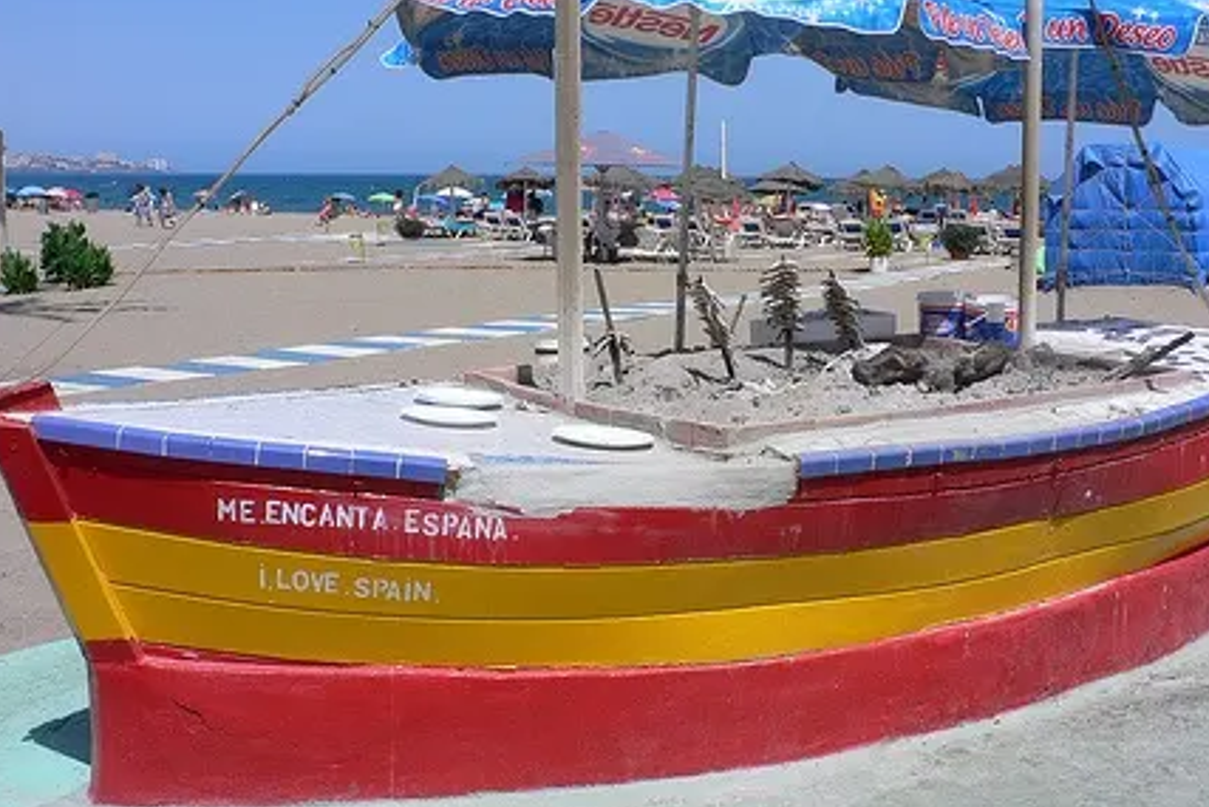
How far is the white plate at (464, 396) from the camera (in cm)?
471.9
